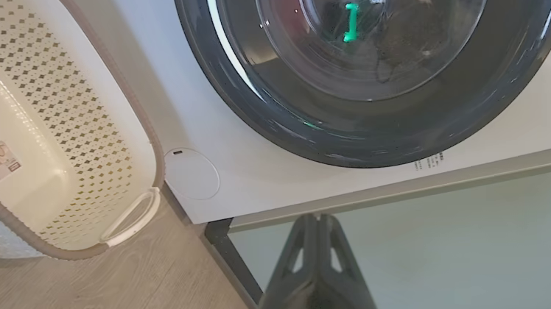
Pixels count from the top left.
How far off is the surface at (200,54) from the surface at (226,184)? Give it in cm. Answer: They're about 25.1 cm apart.
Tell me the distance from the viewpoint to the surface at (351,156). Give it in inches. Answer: Somewhere near 21.1 in.
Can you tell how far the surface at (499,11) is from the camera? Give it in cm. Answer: Its depth is about 43.3 cm.
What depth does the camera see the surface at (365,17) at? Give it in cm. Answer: Close to 50.5 cm.
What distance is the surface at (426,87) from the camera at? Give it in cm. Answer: Approximately 49.3 cm.
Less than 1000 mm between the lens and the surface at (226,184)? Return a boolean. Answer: True
